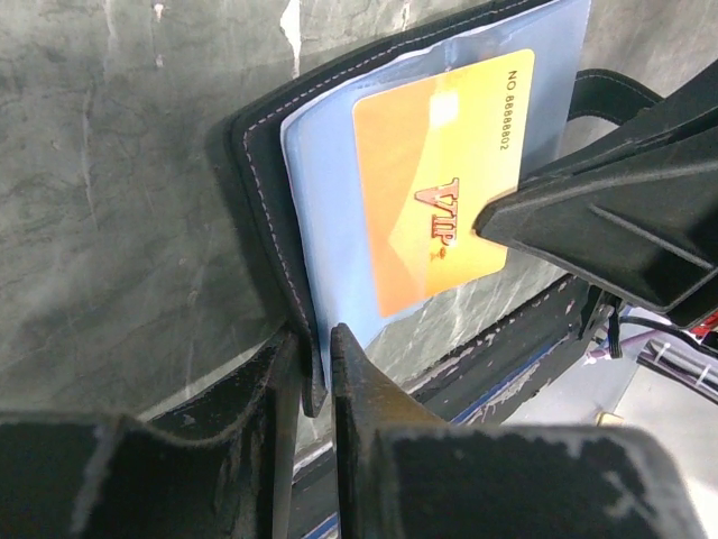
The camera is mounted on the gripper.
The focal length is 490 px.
i need the depth for the spot at [673, 104]
Report lengths in millimeters. Number only.
165
How far is the spot at [233, 285] from the card holder at [265, 191]? Report lengths in millimeters. Number only.
37
Checking: how far is the orange card at [433, 191] from my camera right now? Report lengths in millimeters. Number only.
151
Between the card holder at [265, 191] and the spot at [452, 155], what's closest to the camera?
card holder at [265, 191]
How far does the spot at [17, 258] lie from the point of view of this shot? Report lengths in millimeters. Number only.
91
